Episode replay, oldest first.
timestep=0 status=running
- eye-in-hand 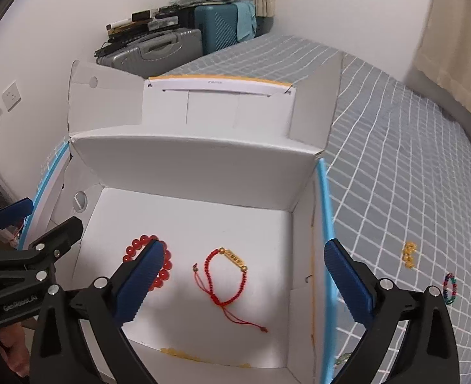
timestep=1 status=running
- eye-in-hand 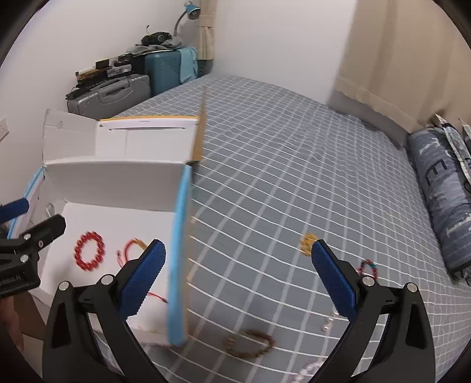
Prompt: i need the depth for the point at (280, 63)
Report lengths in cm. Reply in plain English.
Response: About 89.3 cm.

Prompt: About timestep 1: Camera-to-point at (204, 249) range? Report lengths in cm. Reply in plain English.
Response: Roughly 29.4 cm.

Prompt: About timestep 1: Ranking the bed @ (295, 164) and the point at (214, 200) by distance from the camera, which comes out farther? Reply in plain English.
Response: The bed @ (295, 164) is the farther one.

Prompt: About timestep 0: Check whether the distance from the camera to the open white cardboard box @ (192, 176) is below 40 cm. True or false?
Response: true

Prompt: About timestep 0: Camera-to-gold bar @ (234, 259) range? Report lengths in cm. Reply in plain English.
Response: 24.1 cm from the camera.

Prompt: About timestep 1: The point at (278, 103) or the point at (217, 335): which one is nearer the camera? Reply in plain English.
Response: I'd say the point at (217, 335).

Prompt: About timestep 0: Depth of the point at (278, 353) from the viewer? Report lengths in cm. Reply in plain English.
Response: It's roughly 17.6 cm from the lens.

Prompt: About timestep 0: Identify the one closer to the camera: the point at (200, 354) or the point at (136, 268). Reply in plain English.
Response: It's the point at (136, 268).

